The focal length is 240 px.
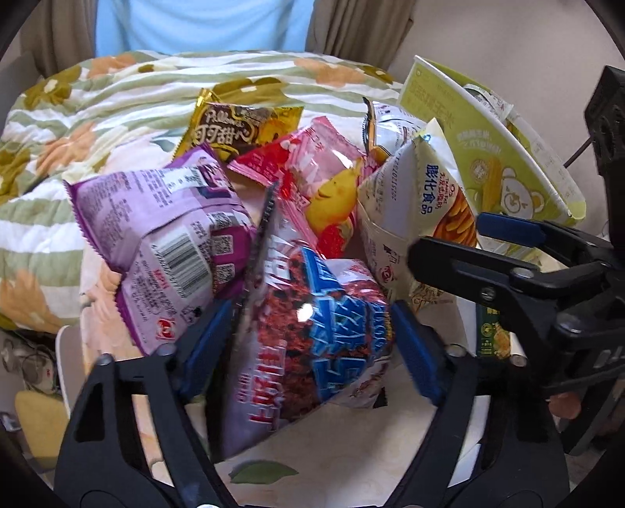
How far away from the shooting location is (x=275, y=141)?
163mm

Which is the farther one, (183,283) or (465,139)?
(465,139)

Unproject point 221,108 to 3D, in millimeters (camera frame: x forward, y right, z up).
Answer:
(181, -82, 118)

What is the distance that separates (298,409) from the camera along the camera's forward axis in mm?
70

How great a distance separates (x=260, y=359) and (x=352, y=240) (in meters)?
0.10

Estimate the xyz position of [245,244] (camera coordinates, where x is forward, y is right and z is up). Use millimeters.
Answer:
(129, -37, -2)

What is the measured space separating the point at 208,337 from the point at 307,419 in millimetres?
103

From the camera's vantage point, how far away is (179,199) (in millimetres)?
107

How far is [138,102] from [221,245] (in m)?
0.78

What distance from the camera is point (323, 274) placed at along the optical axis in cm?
9.1

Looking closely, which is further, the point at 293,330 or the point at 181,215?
the point at 181,215

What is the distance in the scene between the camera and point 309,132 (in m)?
0.16

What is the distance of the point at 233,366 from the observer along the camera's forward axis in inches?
2.95

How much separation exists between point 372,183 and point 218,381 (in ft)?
0.38

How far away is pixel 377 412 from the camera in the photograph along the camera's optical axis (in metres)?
0.13

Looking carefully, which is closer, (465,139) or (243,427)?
(243,427)

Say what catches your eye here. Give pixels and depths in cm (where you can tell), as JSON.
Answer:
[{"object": "brown-gold bag", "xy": [234, 129], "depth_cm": 18.5}, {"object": "pink bag", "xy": [313, 164], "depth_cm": 15.5}, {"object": "flowered green-striped quilt", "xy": [117, 102]}, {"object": "purple bag", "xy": [168, 235], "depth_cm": 9.7}]

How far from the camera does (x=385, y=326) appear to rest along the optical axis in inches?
3.76
